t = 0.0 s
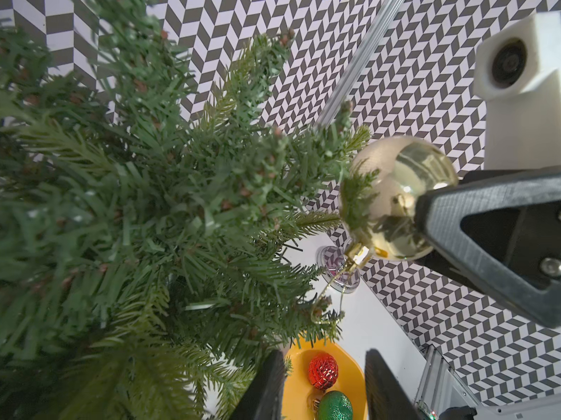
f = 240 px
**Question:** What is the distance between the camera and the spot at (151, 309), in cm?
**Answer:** 11.6 cm.

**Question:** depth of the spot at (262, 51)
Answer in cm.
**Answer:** 12.6 cm.

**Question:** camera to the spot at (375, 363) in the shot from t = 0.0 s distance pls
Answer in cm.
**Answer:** 7.7 cm.

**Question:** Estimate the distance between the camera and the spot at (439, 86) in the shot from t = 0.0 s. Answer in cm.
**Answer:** 55.6 cm.

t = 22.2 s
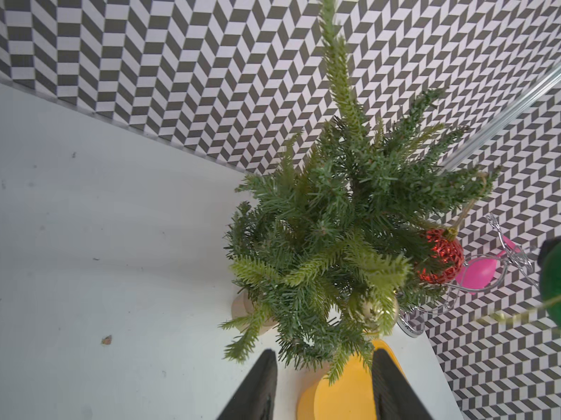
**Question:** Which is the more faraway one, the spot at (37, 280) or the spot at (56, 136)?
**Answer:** The spot at (56, 136).

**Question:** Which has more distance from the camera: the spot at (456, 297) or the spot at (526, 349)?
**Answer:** The spot at (456, 297).

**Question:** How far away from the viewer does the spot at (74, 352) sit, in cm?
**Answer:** 28.2 cm.

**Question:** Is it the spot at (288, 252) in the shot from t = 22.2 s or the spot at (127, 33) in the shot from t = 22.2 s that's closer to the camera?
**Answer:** The spot at (288, 252) in the shot from t = 22.2 s.

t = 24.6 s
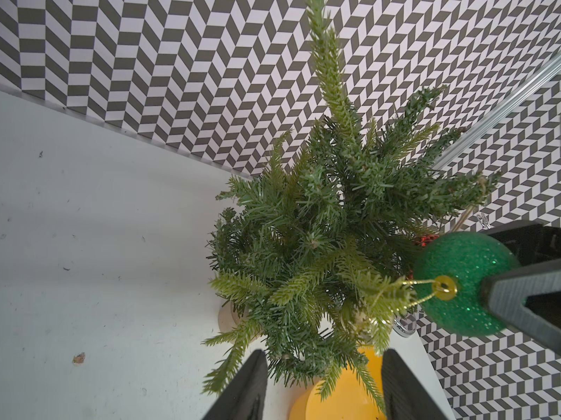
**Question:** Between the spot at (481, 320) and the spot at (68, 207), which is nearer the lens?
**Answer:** The spot at (481, 320).

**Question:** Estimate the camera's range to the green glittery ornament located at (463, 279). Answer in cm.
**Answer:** 10.9 cm.

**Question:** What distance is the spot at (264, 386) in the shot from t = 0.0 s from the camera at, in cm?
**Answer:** 6.9 cm.

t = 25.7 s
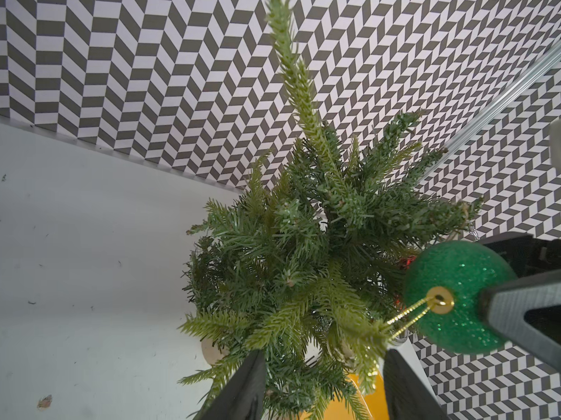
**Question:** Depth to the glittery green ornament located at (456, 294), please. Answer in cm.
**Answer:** 10.2 cm.

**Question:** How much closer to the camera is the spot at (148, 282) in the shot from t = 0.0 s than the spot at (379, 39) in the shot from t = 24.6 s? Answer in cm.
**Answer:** 32.8 cm.

